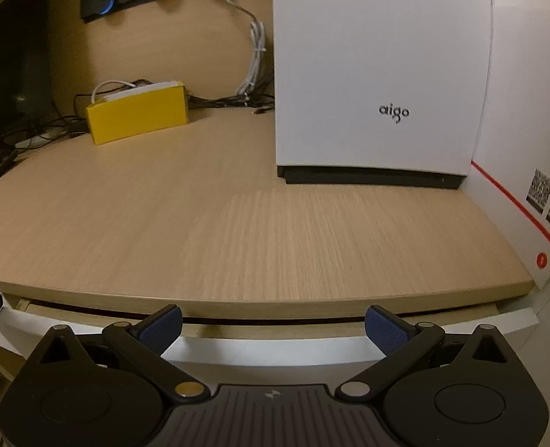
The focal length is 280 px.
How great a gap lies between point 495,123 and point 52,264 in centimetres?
40.4

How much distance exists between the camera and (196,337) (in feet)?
0.490

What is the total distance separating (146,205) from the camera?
0.239 m

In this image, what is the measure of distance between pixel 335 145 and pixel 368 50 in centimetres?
9.1

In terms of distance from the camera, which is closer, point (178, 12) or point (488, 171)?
point (488, 171)

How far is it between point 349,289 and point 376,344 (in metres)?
0.048

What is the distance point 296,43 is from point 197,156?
0.629ft

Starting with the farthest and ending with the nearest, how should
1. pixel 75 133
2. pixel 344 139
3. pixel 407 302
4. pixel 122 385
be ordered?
pixel 75 133 > pixel 344 139 > pixel 407 302 > pixel 122 385

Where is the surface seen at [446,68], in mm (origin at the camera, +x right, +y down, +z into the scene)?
(152, -141, 189)

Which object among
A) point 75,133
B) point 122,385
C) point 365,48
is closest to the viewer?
point 122,385

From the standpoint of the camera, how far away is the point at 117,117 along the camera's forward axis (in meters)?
0.427

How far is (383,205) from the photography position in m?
0.231

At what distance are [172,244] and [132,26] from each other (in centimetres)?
62.9

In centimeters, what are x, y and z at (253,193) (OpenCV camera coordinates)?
(-1.9, -2.6, 24.9)

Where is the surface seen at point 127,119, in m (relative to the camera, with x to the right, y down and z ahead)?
(-0.266, -0.191, 0.435)

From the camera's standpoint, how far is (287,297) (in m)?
0.151

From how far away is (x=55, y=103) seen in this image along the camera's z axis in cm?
56.8

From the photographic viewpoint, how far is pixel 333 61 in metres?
0.197

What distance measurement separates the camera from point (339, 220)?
0.697 ft

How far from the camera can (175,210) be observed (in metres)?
0.228

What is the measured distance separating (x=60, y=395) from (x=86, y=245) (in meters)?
0.185

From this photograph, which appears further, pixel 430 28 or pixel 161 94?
pixel 161 94

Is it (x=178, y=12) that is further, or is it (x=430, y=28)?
(x=178, y=12)
